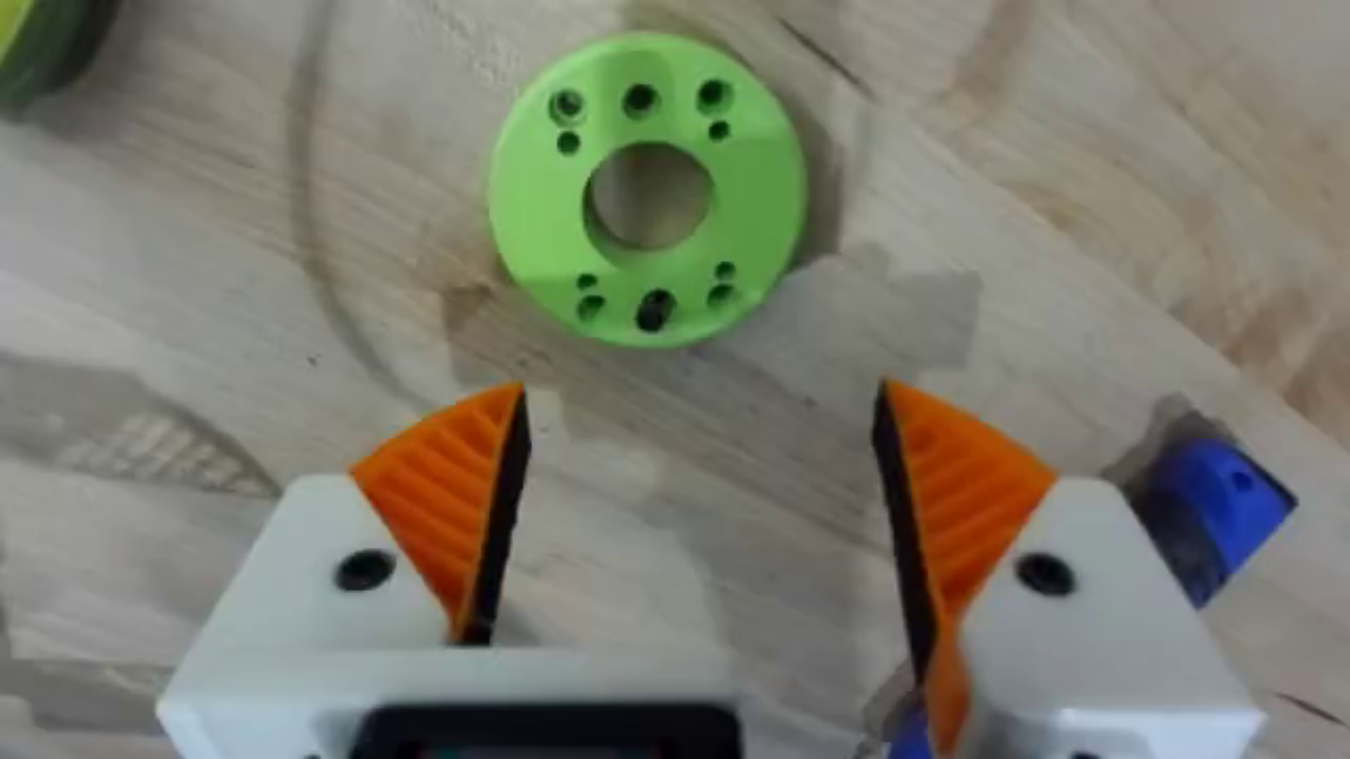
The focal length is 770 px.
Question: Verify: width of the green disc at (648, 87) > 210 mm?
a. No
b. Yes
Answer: a. No

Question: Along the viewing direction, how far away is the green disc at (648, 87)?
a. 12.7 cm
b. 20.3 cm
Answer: b. 20.3 cm

